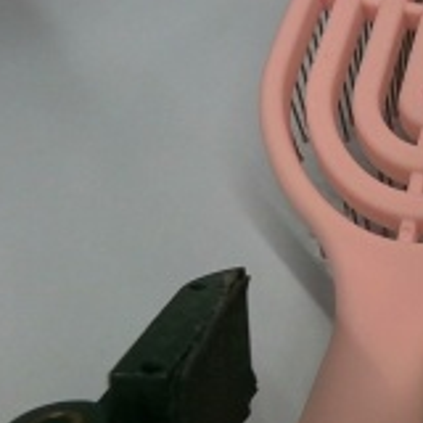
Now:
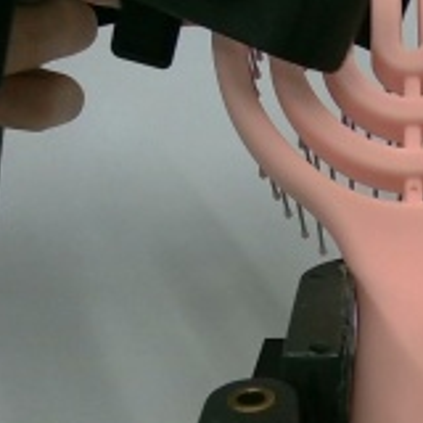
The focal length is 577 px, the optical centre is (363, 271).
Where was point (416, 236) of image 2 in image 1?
moved
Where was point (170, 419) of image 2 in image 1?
out of view
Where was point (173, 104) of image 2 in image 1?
out of view
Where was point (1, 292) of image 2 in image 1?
out of view
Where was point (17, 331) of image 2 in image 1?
out of view
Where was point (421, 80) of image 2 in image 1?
moved
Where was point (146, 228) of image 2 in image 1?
out of view
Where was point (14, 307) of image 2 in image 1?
out of view
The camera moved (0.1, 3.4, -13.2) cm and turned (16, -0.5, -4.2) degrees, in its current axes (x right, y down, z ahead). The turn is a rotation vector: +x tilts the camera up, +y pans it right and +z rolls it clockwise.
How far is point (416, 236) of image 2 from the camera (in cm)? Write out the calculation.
In image 1: it moved, so can't triangulate
Estimated depth ≈ 8.4 cm
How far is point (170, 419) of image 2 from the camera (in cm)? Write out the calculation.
In image 1: out of view, so can't triangulate
Estimated depth ≈ 21.3 cm
